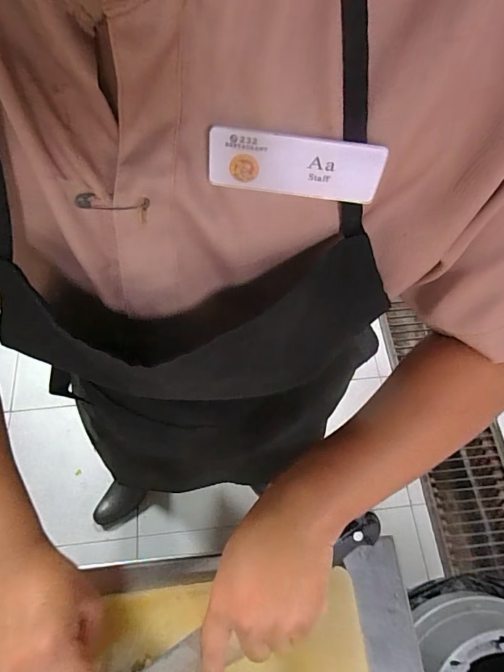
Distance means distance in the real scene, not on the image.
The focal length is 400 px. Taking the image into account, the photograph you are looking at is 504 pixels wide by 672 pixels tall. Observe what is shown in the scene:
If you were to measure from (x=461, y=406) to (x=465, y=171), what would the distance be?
15.6 cm

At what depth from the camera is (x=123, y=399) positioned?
1.238ft

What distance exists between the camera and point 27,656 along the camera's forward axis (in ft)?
0.86

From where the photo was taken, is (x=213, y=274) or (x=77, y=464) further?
(x=77, y=464)

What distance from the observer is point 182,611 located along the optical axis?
0.37 metres

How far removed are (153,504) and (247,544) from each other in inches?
42.00

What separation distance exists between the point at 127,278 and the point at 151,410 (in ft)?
0.62

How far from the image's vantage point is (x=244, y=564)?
0.27 meters

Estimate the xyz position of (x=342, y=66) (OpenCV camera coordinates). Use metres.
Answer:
(0.035, -0.104, 0.157)

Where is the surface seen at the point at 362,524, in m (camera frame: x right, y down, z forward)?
(0.082, 0.139, 0.299)

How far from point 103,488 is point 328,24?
1360mm

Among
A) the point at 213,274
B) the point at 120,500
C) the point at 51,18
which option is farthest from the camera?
the point at 120,500

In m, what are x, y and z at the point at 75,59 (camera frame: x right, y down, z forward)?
(-0.068, -0.106, 0.155)

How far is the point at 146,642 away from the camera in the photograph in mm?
355

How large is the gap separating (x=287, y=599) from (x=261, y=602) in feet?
0.06

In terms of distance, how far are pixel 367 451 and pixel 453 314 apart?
0.354 ft

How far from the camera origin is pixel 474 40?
15.1 centimetres

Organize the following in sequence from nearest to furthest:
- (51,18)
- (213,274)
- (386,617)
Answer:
(51,18) < (213,274) < (386,617)

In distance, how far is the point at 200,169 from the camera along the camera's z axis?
0.19 meters

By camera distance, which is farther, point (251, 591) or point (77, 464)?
point (77, 464)

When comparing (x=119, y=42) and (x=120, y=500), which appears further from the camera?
(x=120, y=500)

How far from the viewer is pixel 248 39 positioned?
0.505 feet

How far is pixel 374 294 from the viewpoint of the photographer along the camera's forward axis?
0.761ft
